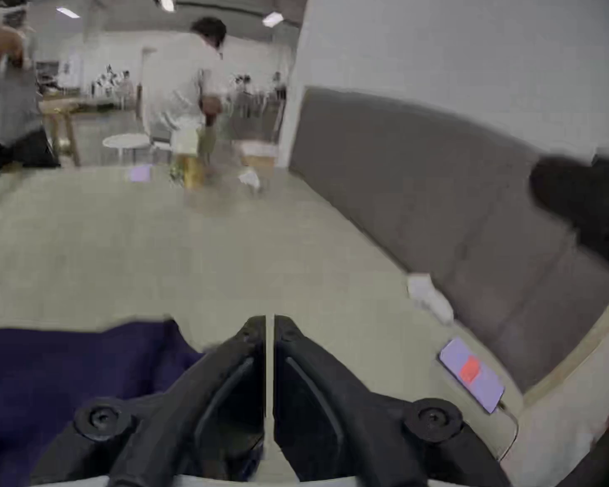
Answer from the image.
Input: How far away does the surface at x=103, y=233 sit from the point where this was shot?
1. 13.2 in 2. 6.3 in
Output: 1. 13.2 in
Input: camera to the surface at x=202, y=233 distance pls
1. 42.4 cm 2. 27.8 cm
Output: 1. 42.4 cm
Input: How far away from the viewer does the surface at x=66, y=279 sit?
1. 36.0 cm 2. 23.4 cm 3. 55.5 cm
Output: 2. 23.4 cm
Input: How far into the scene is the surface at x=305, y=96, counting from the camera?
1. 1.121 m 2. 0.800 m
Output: 2. 0.800 m
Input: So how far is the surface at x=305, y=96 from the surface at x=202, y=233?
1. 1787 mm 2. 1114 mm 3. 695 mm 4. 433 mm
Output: 3. 695 mm
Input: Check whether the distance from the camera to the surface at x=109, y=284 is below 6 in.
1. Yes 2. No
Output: 2. No
